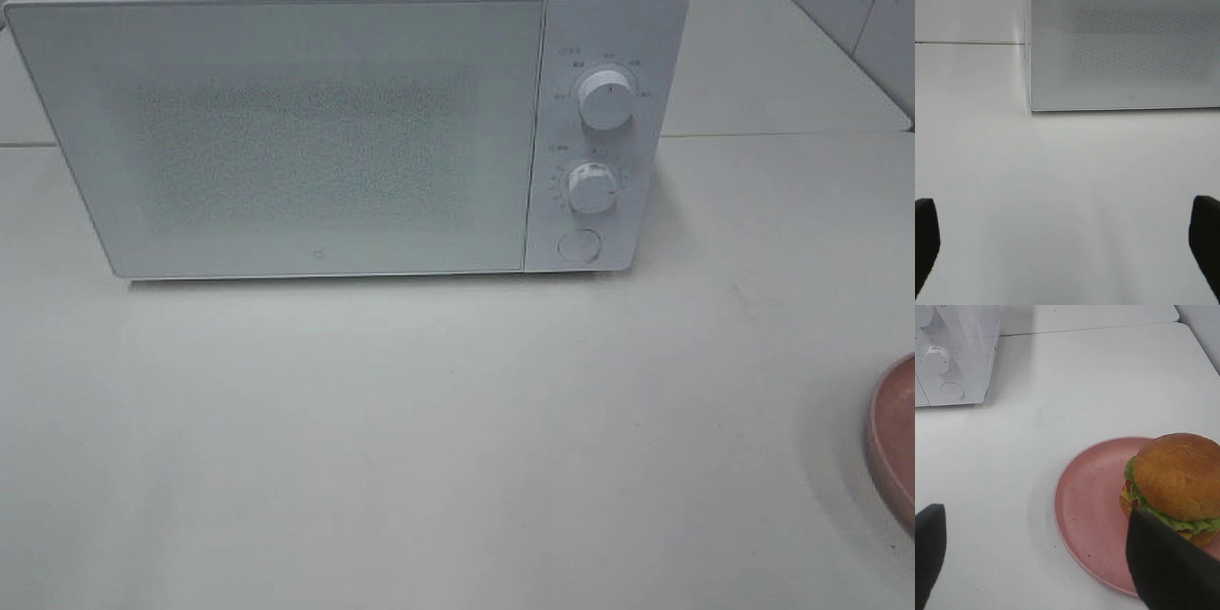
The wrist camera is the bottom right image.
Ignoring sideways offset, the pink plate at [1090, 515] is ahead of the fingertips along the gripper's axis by 0.222 meters.
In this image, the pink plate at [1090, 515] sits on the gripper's right.
